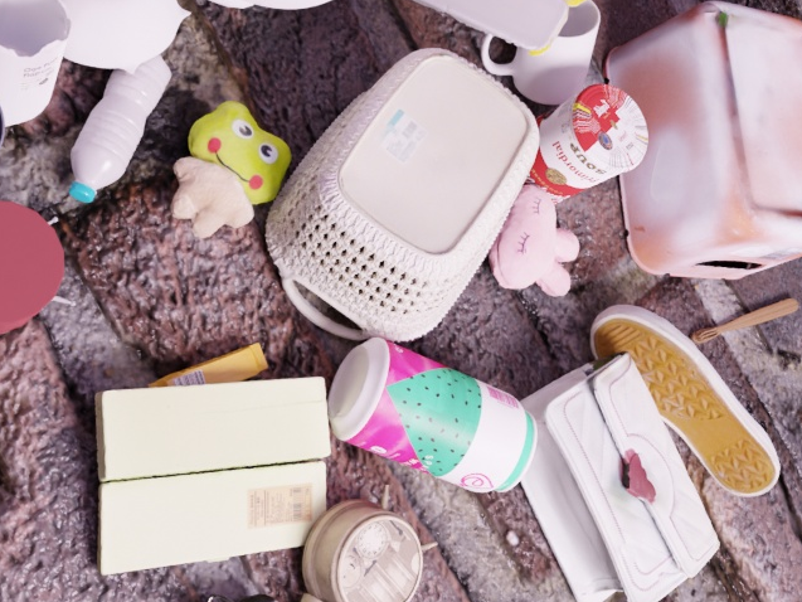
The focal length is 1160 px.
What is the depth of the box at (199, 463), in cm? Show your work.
Endpoints: (98, 475), (326, 475)
Physical size ≈ 17.5 cm
Size in the image = 326 − 98 = 228 px
Distance from the camera = focal length × physical size ÷ size in the image = 1160 × 17.5 ÷ 228 = 89.0 cm
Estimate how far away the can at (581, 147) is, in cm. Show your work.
Endpoints: (529, 177), (647, 127)
Physical size ≈ 12.5 cm
Size in the image = √((647 − 529)² + (177 − 127)²) = 128 px
Distance from the camera = focal length × physical size ÷ size in the image = 1160 × 12.5 ÷ 128 = 113.3 cm
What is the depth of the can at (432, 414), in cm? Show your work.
Endpoints: (333, 378), (532, 457)
Physical size ≈ 17.9 cm
Size in the image = √((532 − 333)² + (457 − 378)²) = 214 px
Distance from the camera = focal length × physical size ÷ size in the image = 1160 × 17.9 ÷ 214 = 97.0 cm
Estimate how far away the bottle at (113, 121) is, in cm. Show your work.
Endpoints: (154, 57), (81, 203)
Physical size ≈ 13.1 cm
Size in the image = √((154 − 81)² + (203 − 57)²) = 163 px
Distance from the camera = focal length × physical size ÷ size in the image = 1160 × 13.1 ÷ 163 = 93.2 cm
